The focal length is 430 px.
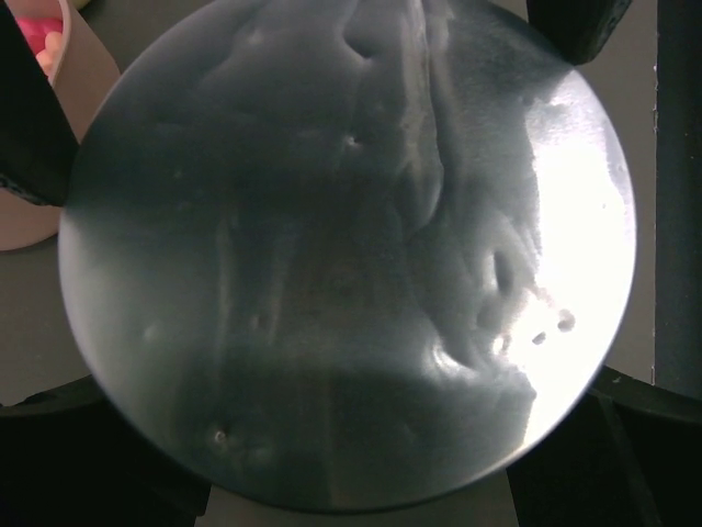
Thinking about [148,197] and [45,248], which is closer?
[148,197]

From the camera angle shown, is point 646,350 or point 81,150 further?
point 646,350

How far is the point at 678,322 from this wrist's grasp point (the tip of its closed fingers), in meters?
0.123

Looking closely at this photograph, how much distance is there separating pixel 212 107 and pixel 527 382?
0.060 meters

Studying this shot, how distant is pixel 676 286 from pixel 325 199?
6.62 inches

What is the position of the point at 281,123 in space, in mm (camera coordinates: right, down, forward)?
(-11, -21, 63)

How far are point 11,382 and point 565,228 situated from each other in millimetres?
187

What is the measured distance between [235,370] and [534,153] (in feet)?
0.172

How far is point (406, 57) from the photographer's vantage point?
6.5cm

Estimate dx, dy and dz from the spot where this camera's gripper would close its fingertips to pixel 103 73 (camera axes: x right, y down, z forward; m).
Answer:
(-0.098, -0.092, 0.013)

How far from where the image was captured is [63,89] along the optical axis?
0.140 m

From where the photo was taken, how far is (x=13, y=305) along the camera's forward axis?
16.1 centimetres

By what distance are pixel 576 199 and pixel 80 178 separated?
0.073m

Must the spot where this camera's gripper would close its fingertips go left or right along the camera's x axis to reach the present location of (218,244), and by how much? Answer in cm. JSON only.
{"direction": "left", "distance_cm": 2.0}

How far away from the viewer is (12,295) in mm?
162

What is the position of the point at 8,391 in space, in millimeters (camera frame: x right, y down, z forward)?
(-125, 46, 153)

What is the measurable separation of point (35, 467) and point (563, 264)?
0.076 m

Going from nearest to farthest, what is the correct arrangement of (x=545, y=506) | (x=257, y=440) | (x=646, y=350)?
(x=257, y=440) < (x=545, y=506) < (x=646, y=350)

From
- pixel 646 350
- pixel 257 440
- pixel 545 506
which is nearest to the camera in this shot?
pixel 257 440

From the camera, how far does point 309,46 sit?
0.065 metres

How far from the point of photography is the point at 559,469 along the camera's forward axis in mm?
82

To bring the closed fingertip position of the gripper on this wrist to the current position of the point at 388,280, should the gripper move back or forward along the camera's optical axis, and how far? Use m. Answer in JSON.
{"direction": "back", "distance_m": 0.090}

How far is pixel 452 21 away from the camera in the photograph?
6.6cm

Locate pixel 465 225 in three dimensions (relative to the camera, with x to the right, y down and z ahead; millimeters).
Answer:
(15, -5, 60)

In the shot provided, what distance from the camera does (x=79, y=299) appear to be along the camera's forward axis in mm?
58

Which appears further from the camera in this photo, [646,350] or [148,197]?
[646,350]

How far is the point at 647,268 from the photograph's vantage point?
15.6cm
